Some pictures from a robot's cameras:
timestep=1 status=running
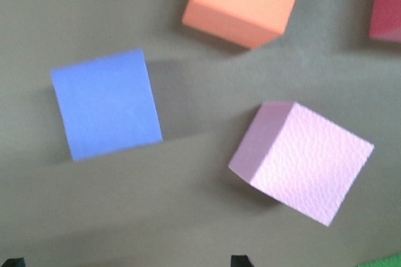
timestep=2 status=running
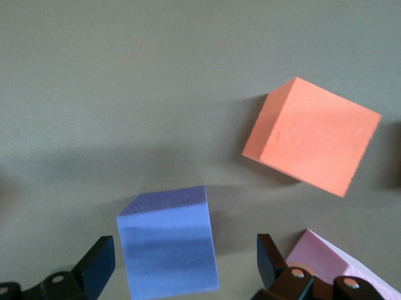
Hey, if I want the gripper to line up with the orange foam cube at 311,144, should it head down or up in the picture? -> up
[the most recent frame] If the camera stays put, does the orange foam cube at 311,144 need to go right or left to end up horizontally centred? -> left
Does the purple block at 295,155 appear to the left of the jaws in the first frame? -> No.
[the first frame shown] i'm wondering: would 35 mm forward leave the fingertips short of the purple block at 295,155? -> Yes.
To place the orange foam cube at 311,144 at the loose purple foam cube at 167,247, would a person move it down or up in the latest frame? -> down
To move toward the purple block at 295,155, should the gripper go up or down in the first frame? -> up
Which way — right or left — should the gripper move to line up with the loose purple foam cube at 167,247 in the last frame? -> left
